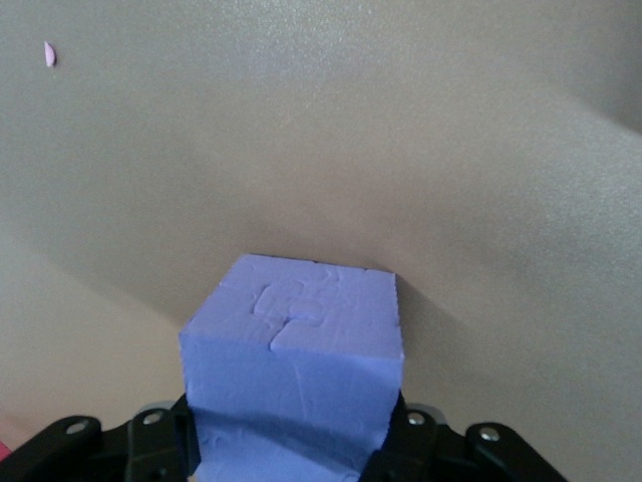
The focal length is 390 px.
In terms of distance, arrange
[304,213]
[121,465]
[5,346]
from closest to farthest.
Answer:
[121,465] < [304,213] < [5,346]

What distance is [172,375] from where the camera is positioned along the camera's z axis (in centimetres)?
19.9

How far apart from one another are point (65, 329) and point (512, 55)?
0.24 metres

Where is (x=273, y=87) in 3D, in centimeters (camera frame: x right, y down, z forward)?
(-1.9, -5.7, 14.1)

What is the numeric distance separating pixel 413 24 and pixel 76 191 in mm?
157

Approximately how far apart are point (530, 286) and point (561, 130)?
5.6cm

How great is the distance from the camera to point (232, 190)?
0.16 meters

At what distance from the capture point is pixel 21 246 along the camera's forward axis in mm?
193

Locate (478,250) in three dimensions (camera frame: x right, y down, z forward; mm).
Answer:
(58, 2, 144)

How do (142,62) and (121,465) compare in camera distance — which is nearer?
(121,465)

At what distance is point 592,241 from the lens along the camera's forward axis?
0.441 feet

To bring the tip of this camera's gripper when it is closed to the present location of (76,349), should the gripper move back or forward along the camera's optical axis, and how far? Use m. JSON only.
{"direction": "forward", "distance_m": 0.044}

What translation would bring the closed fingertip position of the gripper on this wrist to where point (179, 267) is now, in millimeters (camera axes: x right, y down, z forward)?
(-56, -52, 12)

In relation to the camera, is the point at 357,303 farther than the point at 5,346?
No

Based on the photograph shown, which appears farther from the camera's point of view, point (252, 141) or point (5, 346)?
point (5, 346)

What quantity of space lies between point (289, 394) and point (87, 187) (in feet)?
0.44

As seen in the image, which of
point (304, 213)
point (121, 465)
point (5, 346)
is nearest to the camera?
point (121, 465)

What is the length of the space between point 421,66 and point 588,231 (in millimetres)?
81

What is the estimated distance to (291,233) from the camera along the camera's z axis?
15.9cm

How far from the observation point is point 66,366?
0.703 feet

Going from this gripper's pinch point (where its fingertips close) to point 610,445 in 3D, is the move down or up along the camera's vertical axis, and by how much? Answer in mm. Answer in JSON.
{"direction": "down", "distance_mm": 19}

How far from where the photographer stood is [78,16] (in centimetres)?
14.9

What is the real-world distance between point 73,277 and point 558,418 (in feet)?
0.76

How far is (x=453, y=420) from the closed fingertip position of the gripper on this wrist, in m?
0.07

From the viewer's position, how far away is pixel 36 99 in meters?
0.16

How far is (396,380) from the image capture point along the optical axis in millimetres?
104

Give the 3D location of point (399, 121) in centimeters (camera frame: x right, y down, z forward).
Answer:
(2.6, -4.3, 13.6)
